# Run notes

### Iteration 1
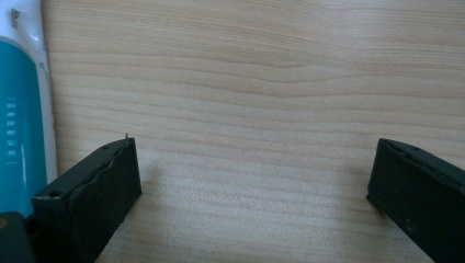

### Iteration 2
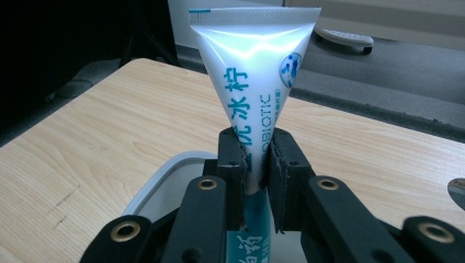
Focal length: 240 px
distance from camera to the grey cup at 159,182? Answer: 15.1 cm.
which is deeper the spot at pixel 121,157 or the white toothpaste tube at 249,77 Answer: The spot at pixel 121,157.
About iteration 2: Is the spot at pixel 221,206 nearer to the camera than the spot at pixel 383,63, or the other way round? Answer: The spot at pixel 221,206.
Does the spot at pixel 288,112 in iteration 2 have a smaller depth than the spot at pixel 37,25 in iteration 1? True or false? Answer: False.
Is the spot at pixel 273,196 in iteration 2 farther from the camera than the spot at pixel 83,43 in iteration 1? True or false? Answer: False.
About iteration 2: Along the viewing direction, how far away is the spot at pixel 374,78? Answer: 142.0 cm.
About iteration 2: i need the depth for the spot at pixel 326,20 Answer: 115.7 cm.
